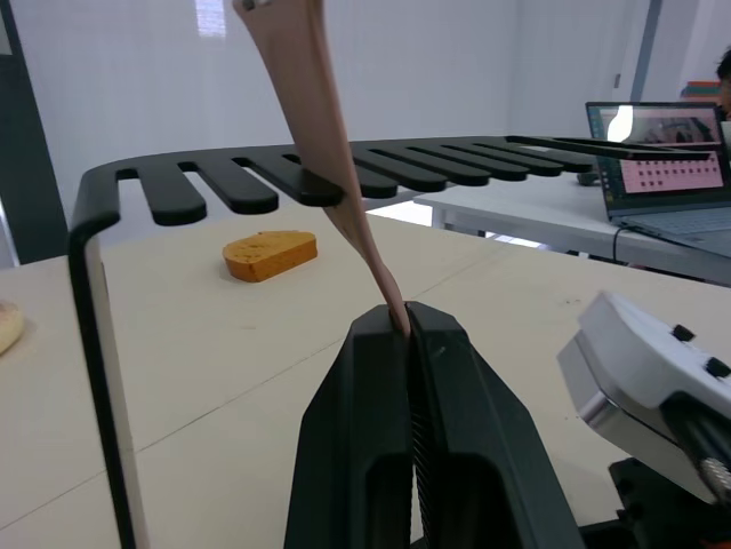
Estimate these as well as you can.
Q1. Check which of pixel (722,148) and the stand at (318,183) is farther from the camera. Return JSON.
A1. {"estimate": "pixel (722,148)"}

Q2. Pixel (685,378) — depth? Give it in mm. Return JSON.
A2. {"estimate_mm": 96}

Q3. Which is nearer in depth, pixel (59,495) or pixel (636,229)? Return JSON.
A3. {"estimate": "pixel (59,495)"}

